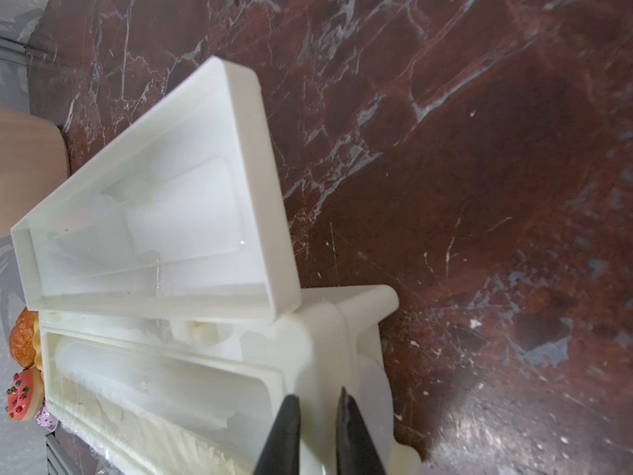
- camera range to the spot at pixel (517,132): 12.1 cm
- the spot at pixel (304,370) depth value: 9.4 cm
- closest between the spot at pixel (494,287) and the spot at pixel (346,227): the spot at pixel (494,287)
